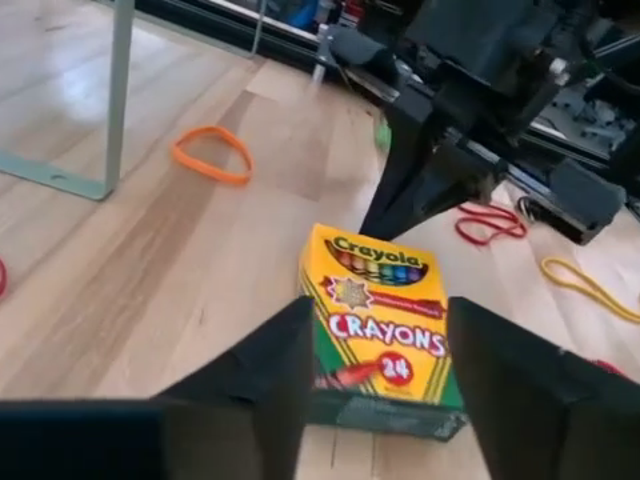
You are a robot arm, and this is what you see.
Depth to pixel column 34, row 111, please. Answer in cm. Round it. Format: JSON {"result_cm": 28}
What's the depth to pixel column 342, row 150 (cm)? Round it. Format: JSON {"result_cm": 38}
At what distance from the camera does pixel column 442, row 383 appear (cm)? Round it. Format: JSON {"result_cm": 17}
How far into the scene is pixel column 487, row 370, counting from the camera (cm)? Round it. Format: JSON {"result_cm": 8}
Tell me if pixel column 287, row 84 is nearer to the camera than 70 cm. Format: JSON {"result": true}
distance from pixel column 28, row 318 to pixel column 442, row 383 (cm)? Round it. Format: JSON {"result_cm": 16}
